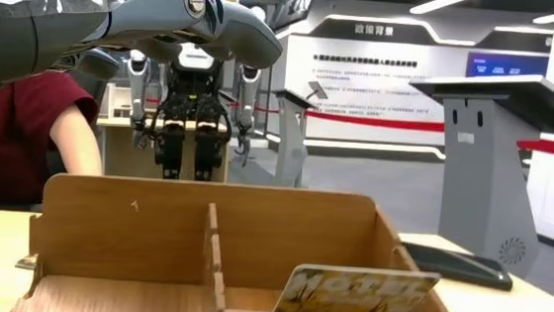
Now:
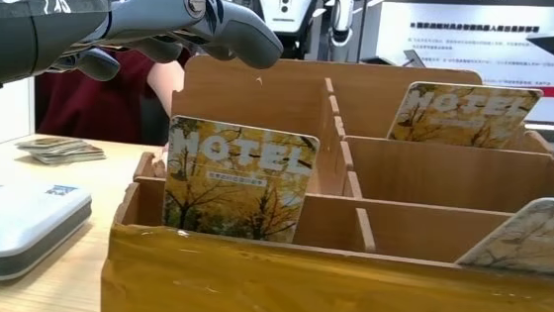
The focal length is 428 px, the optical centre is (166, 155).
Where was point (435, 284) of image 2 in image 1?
out of view
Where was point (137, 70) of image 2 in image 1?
[40, 122]
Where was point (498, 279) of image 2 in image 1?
out of view
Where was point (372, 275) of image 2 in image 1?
out of view
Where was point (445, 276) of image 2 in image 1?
out of view
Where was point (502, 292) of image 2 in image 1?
out of view
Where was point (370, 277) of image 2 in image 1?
out of view
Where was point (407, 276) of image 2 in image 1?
out of view
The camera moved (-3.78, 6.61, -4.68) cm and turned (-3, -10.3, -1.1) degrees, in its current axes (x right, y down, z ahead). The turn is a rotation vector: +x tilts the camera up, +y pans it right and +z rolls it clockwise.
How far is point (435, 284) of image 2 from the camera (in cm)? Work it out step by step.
Match in image 1: out of view, so can't triangulate
Depth by eye ≈ 14.7 cm
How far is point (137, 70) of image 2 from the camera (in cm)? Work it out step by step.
Match in image 1: (40, 122)
Lens distortion: small
Corrected for the turn = (40, 122) rotated by (3, 10.3, 1.1) degrees = (121, 99)
Parallax in y = 99 − 70 = 29 px
Pixels from centre = 99 − 155 = -56 px
Depth = (focal length × move down − pixels from centre × move ahead) / parallax = (428 × 6.61 − (-56) × (-4.68)) / 29 = (2829.08 − 262.08) / 29 = 2567 / 29 = 88.5 cm
